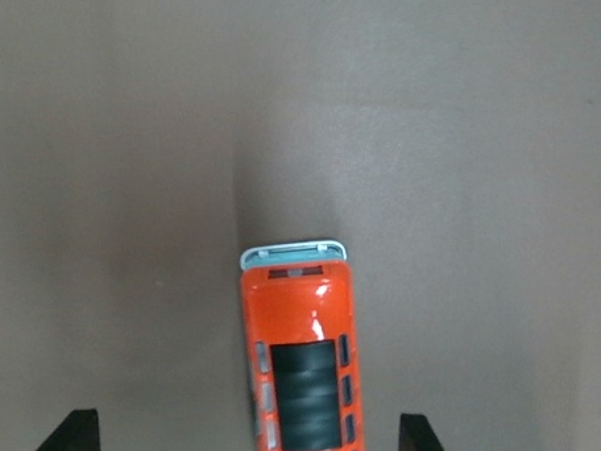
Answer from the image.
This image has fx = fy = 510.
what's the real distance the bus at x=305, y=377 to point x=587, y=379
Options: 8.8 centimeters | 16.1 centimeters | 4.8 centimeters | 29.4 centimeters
16.1 centimeters
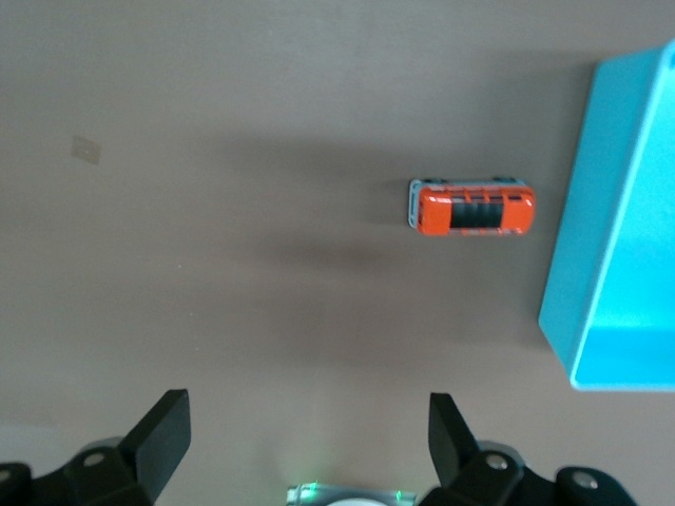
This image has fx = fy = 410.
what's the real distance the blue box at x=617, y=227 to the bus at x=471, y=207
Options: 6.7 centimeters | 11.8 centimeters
11.8 centimeters
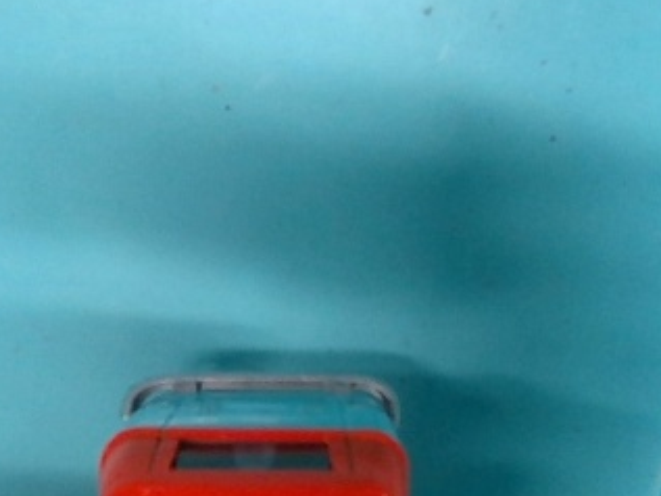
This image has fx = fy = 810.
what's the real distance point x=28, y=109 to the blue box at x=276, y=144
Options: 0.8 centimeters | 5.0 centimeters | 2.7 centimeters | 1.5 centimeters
5.0 centimeters
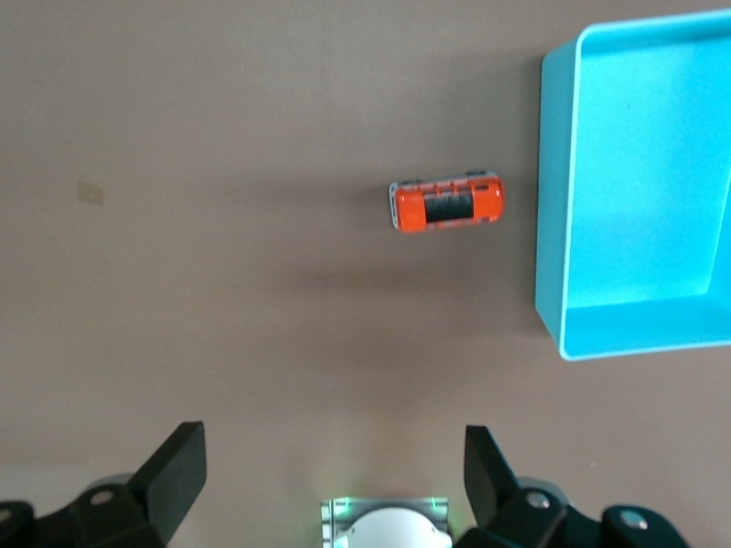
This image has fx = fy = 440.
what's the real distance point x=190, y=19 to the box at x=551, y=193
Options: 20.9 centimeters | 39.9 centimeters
39.9 centimeters
